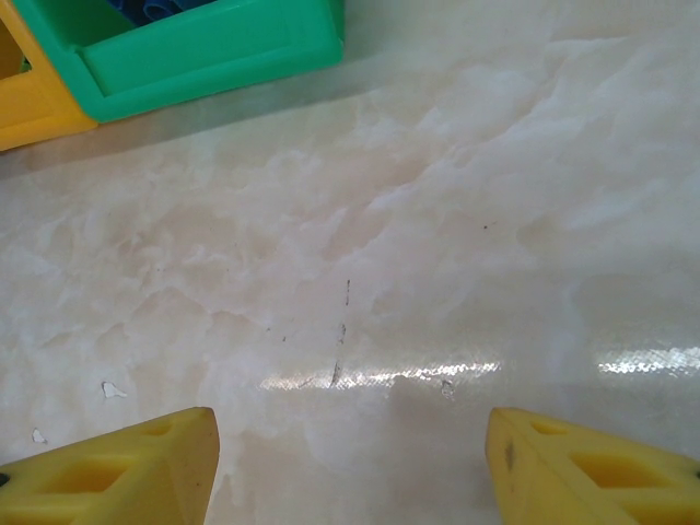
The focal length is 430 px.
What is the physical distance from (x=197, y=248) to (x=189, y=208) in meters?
0.02

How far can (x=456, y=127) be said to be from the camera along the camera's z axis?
15.6 centimetres

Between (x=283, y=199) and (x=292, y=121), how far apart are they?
35mm

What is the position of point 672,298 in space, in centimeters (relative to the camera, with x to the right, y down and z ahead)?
(9.2, 0.9, 12.1)

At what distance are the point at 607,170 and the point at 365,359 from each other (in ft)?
0.33

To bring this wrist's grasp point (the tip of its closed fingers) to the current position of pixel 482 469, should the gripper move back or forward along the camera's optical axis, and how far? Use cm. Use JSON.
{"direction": "forward", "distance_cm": 3.8}

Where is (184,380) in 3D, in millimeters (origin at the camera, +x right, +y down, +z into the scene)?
(-70, 48, 181)

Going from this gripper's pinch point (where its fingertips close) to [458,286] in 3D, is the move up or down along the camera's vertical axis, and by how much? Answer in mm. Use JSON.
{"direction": "up", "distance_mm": 29}

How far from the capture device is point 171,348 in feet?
0.61

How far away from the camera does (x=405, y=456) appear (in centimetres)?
14.1

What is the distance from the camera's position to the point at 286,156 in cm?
18.3

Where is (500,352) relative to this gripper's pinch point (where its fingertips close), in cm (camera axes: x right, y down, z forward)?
(4.7, -0.8, 4.2)

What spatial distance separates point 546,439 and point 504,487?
1.8 cm

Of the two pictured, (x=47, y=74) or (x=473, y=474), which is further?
(x=47, y=74)

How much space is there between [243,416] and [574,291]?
0.13m

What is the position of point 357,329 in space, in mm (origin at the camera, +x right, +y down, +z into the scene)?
(2, 23, 156)

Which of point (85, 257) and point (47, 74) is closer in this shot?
point (47, 74)

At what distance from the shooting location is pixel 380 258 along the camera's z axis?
158 millimetres

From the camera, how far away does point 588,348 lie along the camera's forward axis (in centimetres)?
12.7

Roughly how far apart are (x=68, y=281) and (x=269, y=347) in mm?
130

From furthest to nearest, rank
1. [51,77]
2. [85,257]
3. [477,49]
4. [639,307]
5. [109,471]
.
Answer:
[85,257], [51,77], [477,49], [639,307], [109,471]

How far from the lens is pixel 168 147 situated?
212 millimetres

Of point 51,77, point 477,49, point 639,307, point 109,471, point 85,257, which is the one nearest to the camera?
point 109,471

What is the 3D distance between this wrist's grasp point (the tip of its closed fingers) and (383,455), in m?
0.06

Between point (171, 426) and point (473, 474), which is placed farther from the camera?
point (473, 474)

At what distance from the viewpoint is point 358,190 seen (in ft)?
0.55

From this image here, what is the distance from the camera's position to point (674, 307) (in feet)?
0.40
